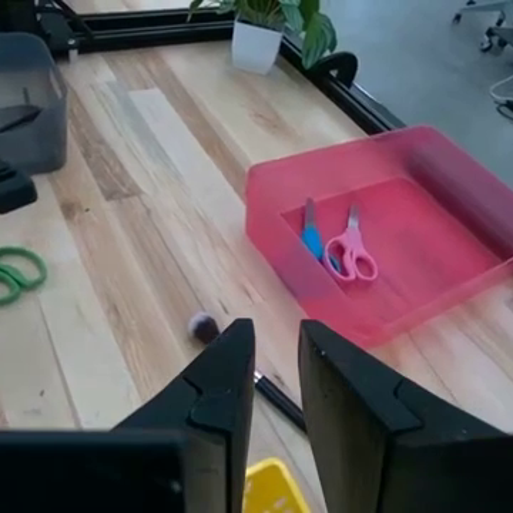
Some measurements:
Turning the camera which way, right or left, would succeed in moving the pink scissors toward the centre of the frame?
Right.
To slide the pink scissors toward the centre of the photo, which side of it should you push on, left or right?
Right.
